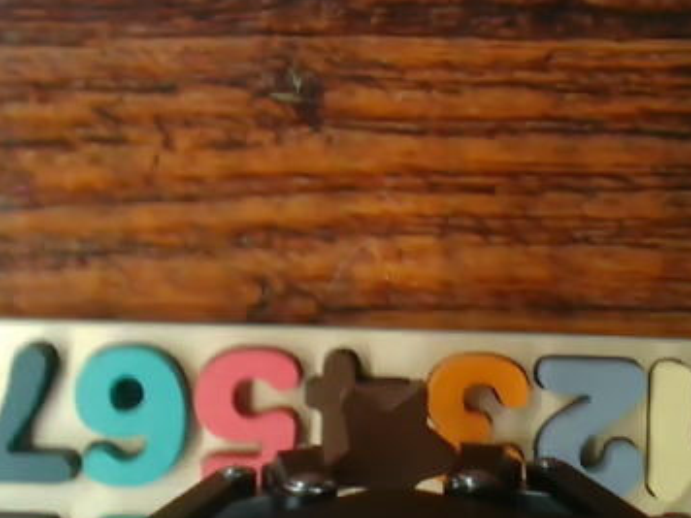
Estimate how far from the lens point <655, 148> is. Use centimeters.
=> About 30.2 cm
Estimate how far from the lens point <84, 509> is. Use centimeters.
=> About 31.4 cm
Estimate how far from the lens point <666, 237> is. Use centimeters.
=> About 30.4 cm
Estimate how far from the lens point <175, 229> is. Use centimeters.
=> About 31.5 cm
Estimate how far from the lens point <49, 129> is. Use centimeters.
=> About 31.5 cm
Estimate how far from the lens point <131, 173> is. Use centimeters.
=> About 31.5 cm
